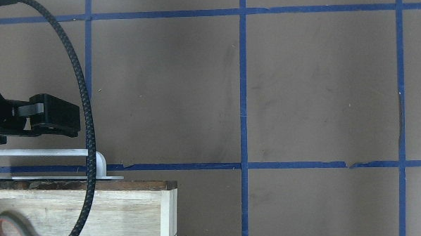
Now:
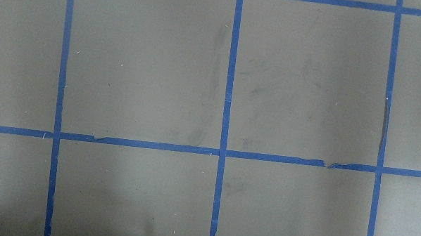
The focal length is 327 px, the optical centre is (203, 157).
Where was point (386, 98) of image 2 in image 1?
[399, 93]
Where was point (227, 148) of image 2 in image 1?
[249, 161]
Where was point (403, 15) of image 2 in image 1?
[404, 11]
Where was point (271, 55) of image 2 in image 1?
[279, 68]
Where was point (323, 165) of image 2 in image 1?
[345, 166]
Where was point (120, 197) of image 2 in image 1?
hidden
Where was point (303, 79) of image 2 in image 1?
[314, 85]
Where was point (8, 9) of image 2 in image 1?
[34, 60]
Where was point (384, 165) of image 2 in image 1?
[406, 158]
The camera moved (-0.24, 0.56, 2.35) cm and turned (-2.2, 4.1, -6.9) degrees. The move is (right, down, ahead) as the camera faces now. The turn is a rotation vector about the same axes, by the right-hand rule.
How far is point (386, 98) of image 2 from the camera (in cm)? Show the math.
Same point in image 1: (399, 93)
Lens distortion: small
With the camera's turn undone = (399, 93) rotated by (2.2, -4.1, 6.9) degrees = (376, 105)
Parallax in x = 376 - 386 = -10 px
Pixels from centre = 376 - 203 = 173 px
Depth = (focal length * move right - pixels from centre * move ahead) / parallax = (327 * (-0.24) - 173 * 2.35) / (-10) = (-78.48 - 406.55) / (-10) = -485.03 / (-10) = 48.5 cm
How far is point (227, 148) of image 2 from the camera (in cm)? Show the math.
Same point in image 1: (249, 161)
Lens distortion: small
With the camera's turn undone = (249, 161) rotated by (2.2, -4.1, 6.9) degrees = (225, 153)
Parallax in y = 153 - 148 = 5 px, too small to triangulate
Estimated depth ~ 48.6 cm
